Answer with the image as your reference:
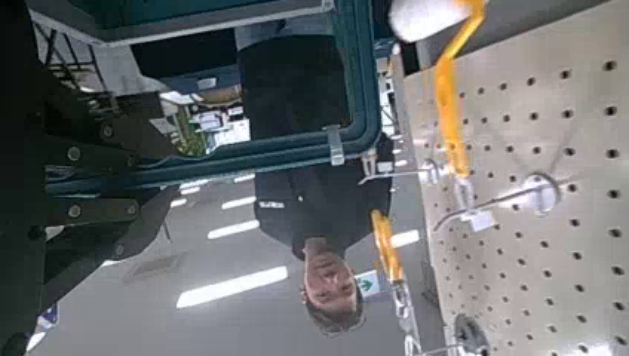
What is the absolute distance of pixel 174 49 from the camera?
1355 millimetres

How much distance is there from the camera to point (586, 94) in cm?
22.2

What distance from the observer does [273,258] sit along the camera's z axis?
3991 millimetres

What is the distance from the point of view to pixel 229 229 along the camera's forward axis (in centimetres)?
490.1

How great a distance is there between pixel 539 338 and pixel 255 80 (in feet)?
2.909

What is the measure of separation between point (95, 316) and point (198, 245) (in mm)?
1426

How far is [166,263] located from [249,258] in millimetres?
1179

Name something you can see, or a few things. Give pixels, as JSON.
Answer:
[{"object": "teal handle bar", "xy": [236, 153]}]

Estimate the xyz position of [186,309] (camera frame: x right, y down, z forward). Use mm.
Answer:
(-1383, 1357, 3399)

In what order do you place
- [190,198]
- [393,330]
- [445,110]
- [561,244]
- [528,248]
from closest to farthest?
[445,110] → [561,244] → [528,248] → [393,330] → [190,198]

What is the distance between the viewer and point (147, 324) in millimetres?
3294

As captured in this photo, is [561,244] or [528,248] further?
[528,248]

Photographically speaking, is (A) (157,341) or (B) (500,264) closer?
(B) (500,264)

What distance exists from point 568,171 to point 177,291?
410.0 centimetres

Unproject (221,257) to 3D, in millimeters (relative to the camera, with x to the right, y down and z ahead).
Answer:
(-1244, 994, 4222)

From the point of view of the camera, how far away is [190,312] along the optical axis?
335.8 centimetres

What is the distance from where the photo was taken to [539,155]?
271 millimetres

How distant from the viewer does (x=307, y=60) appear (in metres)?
0.906
